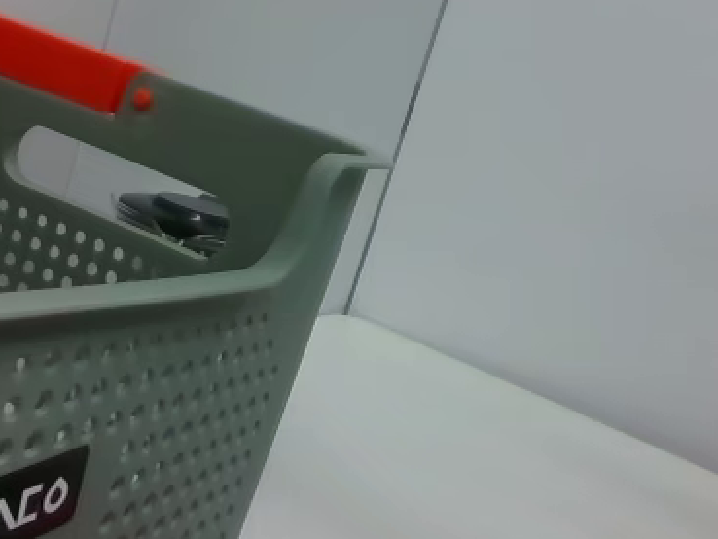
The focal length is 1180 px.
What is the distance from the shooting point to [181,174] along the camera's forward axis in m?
0.456

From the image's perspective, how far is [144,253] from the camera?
0.467 meters

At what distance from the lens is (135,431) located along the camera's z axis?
310mm

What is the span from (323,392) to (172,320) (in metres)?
0.482

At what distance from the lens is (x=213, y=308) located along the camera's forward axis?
323mm

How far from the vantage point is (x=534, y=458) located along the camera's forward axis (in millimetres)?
788

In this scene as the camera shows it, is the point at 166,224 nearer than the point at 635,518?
Yes

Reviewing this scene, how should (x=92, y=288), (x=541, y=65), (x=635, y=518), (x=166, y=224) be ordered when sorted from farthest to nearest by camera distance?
1. (x=541, y=65)
2. (x=635, y=518)
3. (x=166, y=224)
4. (x=92, y=288)

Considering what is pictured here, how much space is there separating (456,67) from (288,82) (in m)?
0.206

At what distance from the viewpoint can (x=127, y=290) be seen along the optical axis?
0.276 m

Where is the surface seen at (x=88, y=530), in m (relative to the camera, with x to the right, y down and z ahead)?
(-0.070, 0.067, 0.306)

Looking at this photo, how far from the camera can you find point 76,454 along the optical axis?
28.8cm

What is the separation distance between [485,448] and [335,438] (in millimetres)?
121

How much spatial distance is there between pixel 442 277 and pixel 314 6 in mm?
277

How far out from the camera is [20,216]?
1.598ft

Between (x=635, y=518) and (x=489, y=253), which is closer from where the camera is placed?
(x=635, y=518)

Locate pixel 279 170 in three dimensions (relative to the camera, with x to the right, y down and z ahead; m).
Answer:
(-0.029, -0.037, 0.433)

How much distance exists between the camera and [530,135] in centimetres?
94.2

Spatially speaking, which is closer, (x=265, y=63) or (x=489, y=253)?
(x=265, y=63)

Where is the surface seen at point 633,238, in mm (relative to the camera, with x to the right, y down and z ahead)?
(209, -24, 921)

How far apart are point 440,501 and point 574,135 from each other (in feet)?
1.233

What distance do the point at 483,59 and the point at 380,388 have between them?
11.46 inches

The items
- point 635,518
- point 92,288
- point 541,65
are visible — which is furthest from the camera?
point 541,65
